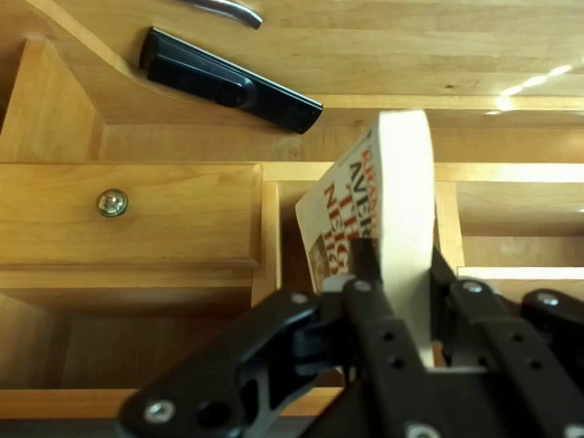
Could you check which is nearer to the camera, the shelf at pixel (292, 261) or the drawer at pixel (165, 218)? Return JSON. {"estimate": "drawer"}
How far back from the lens is the book at pixel (390, 210) (centimeters)? Return JSON. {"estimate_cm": 14.4}
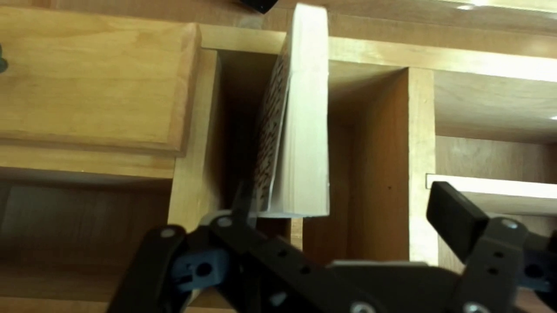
Could you check which is nearer to the camera, the book at pixel (307, 130) or the knobbed drawer at pixel (91, 82)? Return JSON. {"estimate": "book"}
How far back from the lens is the shelf at pixel (379, 170) (centimeters)? Return JSON. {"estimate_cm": 25.3}
